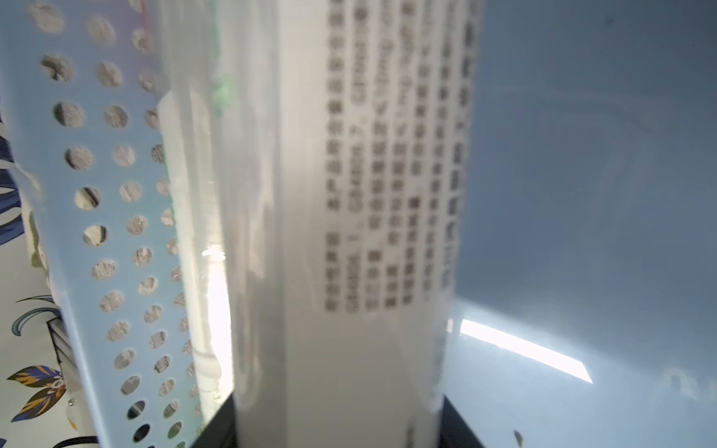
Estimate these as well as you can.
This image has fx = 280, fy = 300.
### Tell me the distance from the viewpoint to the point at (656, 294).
approximately 9.3cm

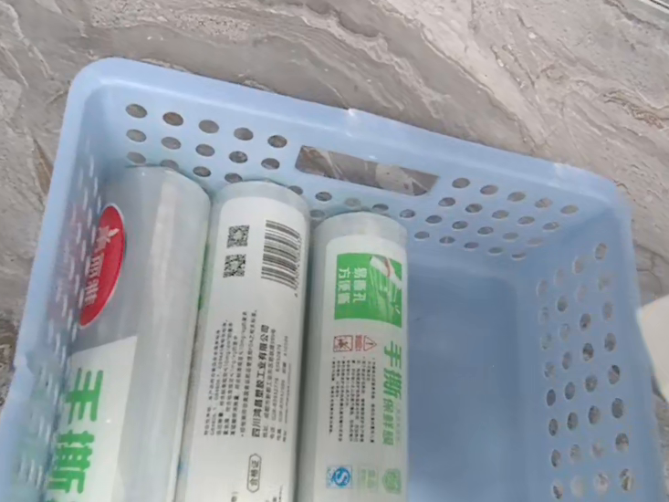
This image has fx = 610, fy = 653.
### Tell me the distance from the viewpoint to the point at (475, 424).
approximately 31.5cm

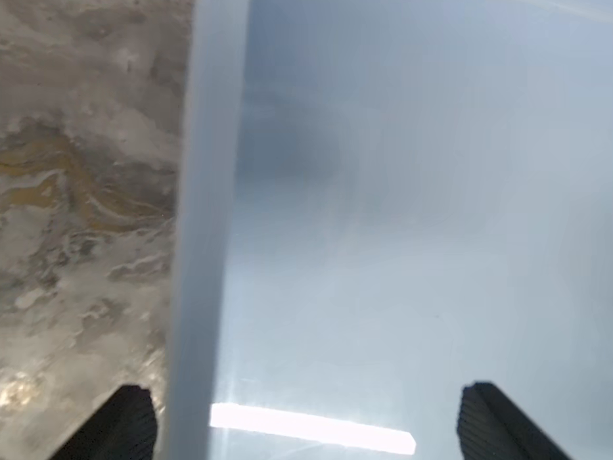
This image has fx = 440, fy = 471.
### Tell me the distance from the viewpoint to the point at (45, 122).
approximately 11.9cm

